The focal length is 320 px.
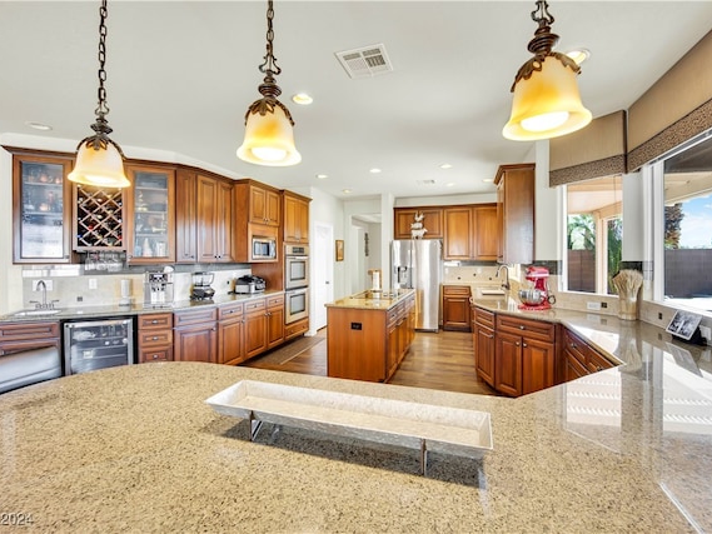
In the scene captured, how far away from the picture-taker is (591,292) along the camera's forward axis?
3.05 metres

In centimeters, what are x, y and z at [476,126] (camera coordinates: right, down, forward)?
(117, -136, 311)

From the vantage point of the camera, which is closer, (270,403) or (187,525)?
(187,525)

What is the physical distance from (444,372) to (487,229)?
3.26m

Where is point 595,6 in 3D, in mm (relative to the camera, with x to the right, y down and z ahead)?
(1211, -1318, 1613)

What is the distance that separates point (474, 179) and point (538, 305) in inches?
110

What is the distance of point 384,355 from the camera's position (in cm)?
327

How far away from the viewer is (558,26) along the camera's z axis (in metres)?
1.77

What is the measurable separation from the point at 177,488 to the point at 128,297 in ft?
12.3

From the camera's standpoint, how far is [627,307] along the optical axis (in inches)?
102

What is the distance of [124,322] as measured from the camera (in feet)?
10.5

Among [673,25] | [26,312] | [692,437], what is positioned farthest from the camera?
[26,312]

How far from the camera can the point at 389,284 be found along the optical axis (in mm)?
6420

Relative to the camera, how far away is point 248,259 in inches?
180

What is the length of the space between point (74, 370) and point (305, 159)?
10.7ft

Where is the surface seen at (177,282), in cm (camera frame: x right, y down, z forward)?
(-222, 18, 407)

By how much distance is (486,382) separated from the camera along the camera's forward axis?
3420 millimetres

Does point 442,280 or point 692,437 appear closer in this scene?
point 692,437

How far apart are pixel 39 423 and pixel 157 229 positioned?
3.20 meters

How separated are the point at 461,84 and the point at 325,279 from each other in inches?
179

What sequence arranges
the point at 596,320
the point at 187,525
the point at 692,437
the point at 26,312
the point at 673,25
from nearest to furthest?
the point at 187,525 < the point at 692,437 < the point at 673,25 < the point at 596,320 < the point at 26,312

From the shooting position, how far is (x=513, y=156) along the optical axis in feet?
13.1

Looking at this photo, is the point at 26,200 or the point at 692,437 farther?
the point at 26,200
